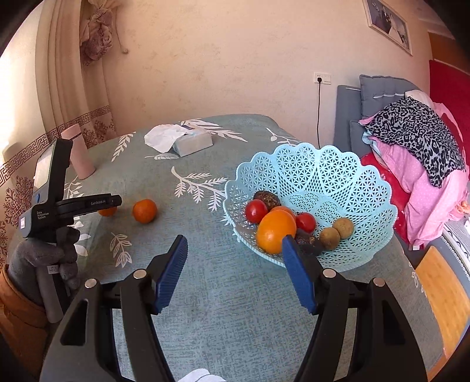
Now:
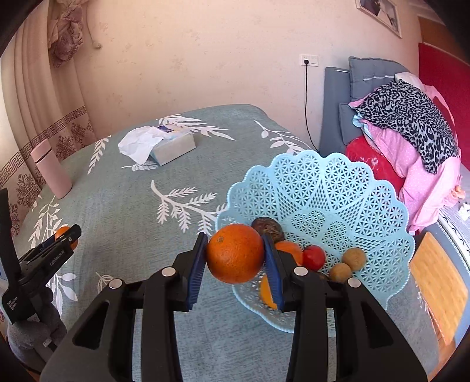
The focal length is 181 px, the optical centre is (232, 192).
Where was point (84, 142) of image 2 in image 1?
[105, 139]
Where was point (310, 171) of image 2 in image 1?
[307, 161]
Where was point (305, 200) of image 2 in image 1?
[302, 185]
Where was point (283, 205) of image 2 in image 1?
[283, 187]
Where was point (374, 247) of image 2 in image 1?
[362, 221]
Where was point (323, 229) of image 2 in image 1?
[316, 206]
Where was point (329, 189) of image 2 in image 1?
[323, 176]
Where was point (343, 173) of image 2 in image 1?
[335, 162]
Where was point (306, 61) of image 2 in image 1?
[319, 79]
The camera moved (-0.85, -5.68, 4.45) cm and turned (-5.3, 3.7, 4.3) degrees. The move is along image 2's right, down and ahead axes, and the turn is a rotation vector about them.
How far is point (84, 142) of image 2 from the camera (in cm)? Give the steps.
In image 1: (105, 139)
Lens distortion: too large to triangulate
Depth by eye ≈ 79.6 cm
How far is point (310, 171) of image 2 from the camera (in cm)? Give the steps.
In image 1: (307, 161)
Lens distortion: too large to triangulate
Depth by eye ≈ 23.2 cm
